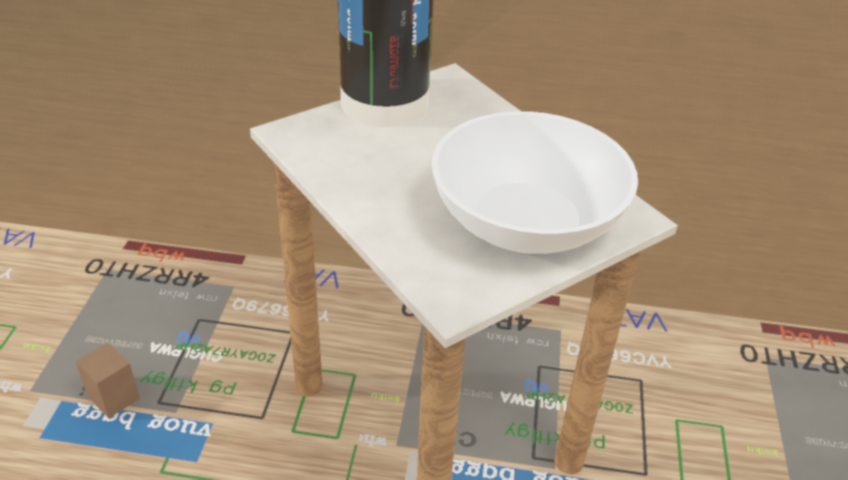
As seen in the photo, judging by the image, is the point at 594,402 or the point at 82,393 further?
the point at 82,393

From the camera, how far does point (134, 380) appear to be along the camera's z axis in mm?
664

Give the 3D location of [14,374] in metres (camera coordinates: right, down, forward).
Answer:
(-0.331, 0.109, 0.693)

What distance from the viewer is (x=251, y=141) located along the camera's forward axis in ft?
7.500

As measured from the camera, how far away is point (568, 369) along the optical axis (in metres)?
0.717

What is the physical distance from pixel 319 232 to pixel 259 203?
186 millimetres

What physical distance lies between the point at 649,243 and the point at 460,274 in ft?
0.368

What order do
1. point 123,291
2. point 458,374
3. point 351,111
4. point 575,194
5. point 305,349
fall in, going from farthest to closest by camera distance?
point 123,291 → point 305,349 → point 351,111 → point 575,194 → point 458,374

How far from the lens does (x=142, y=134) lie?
2293mm

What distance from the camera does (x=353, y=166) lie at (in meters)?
0.515

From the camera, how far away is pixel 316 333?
2.121ft

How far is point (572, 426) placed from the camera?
0.605 metres

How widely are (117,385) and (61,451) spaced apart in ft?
0.201

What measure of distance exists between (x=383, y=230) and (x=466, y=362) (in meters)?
0.277

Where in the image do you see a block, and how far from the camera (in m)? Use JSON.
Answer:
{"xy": [108, 379], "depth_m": 0.643}

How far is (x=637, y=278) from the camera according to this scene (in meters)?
1.931

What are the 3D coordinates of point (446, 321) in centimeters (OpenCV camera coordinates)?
(1.1, 4.0, 42.0)

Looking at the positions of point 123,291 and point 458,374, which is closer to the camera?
point 458,374
